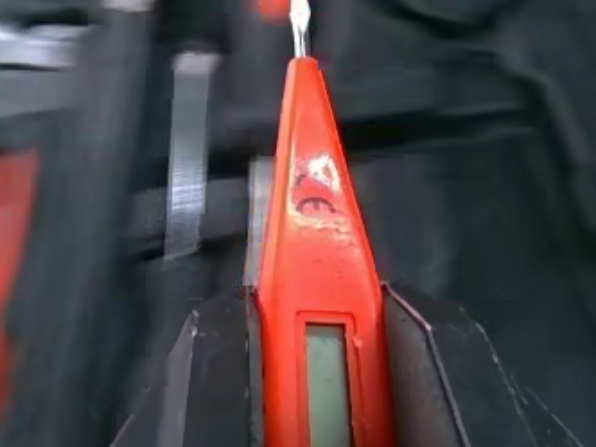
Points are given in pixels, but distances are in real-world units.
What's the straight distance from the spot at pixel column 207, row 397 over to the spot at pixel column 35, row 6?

23.8 cm

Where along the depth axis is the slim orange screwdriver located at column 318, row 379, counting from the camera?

8.0 cm

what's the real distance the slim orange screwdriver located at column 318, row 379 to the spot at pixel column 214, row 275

10.0 cm

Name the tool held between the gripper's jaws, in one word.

Screwdriver

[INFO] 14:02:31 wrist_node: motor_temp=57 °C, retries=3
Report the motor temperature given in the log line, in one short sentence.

The motor temperature is 57 °C.

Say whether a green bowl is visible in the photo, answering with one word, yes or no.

No

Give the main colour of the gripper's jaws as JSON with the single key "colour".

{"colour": "black"}

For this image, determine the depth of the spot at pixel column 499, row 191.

19.0 cm

